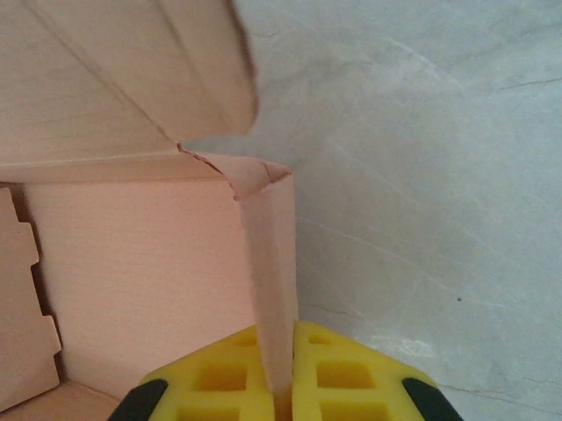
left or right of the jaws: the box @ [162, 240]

left

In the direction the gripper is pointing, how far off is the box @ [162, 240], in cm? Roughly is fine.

~4 centimeters

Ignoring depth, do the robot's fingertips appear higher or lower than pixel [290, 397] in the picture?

higher

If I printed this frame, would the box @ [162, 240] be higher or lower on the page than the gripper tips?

higher

